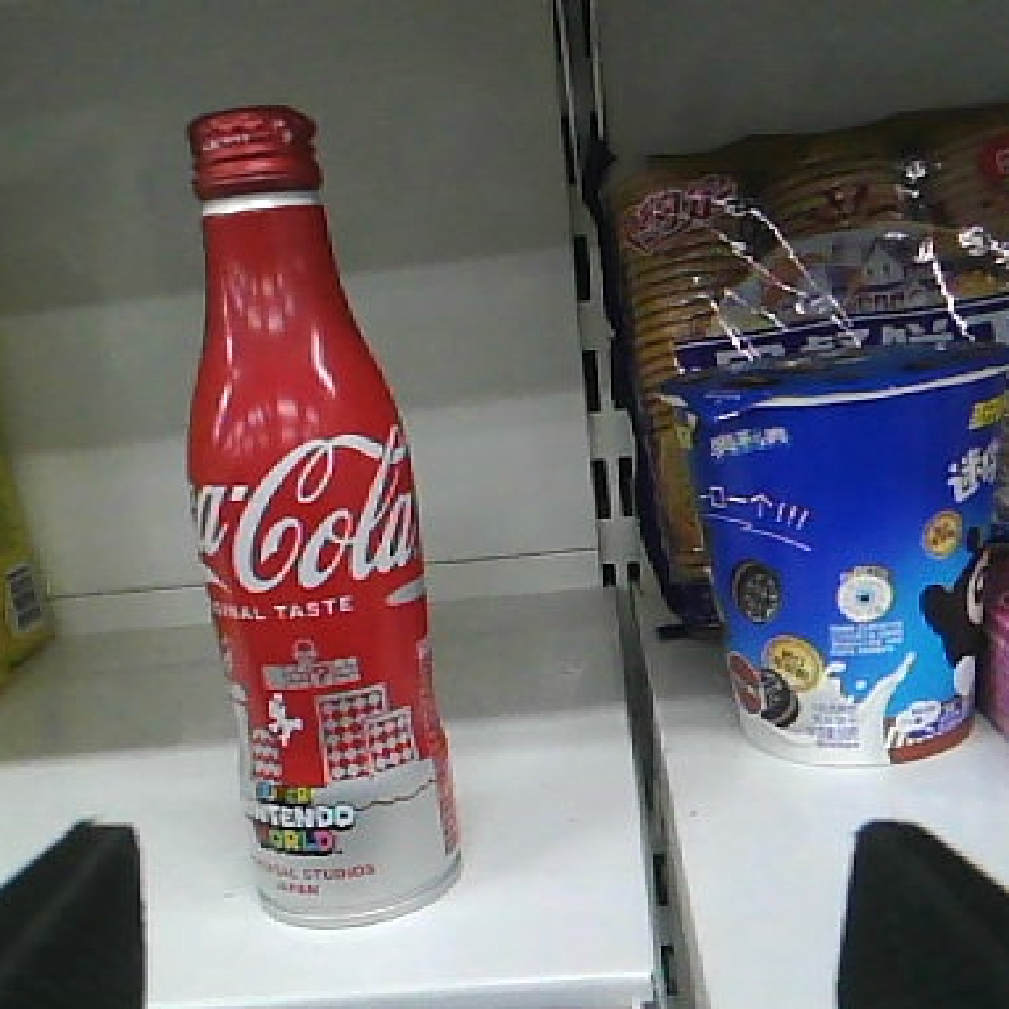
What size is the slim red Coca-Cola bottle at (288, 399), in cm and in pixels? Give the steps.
Real span: about 18.4 cm
Edge pixels: (247, 108), (364, 922)
Span in the image = sqrt((364 - 247)^2 + (922 - 108)^2) = 822 px
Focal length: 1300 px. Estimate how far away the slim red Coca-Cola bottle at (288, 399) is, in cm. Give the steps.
Distance from the camera = focal length * real span / span in the image = 1300 * 18.4 / 822 = 29.1 cm
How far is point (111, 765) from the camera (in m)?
0.44
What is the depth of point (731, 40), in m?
0.53
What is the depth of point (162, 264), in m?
0.58
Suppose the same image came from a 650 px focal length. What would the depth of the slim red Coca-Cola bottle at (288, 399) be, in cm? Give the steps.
Distance from the camera = focal length * real span / span in the image = 650 * 18.4 / 822 = 14.5 cm
